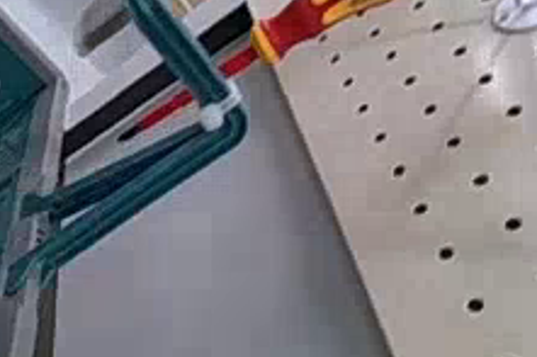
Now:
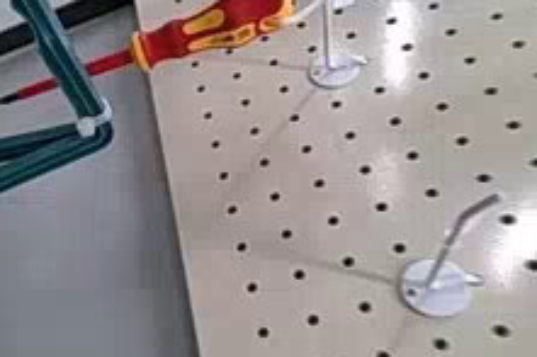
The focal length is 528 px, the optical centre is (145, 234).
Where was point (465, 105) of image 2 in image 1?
out of view
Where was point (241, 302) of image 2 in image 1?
[463, 325]
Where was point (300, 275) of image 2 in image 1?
out of view
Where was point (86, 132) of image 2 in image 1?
[213, 124]
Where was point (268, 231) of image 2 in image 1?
[482, 226]
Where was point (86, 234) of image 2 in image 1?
[238, 275]
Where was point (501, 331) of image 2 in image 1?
out of view
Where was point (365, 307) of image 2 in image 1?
out of view
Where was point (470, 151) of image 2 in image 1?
out of view
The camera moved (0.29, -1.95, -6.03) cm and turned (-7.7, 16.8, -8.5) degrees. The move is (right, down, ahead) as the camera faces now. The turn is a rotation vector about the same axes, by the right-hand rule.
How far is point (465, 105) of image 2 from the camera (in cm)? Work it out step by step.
Match in image 1: out of view, so can't triangulate
Depth ≈ 32.8 cm
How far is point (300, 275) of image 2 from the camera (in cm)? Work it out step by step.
Match in image 1: out of view, so can't triangulate
Depth ≈ 31.6 cm
